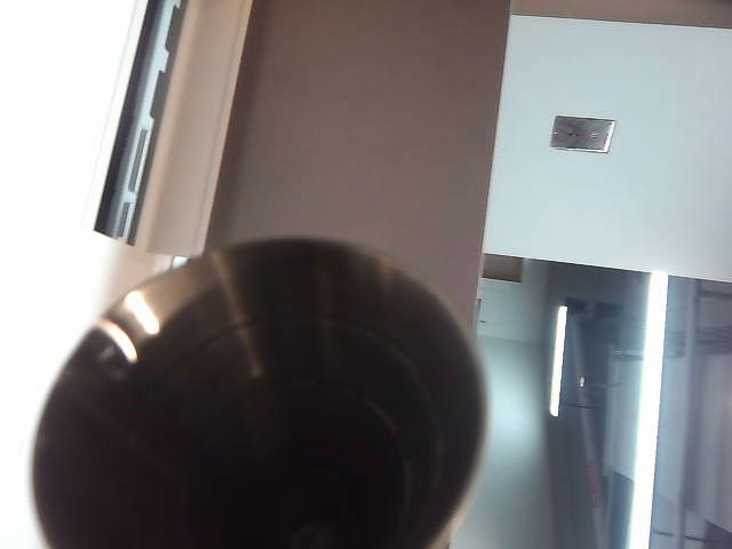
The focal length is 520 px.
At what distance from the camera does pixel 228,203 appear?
566 mm
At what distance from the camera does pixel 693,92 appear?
1792 mm
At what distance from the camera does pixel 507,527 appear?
3963 mm
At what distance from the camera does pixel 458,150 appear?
542 mm
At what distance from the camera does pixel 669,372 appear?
3444 mm
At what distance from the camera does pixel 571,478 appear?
3938 mm
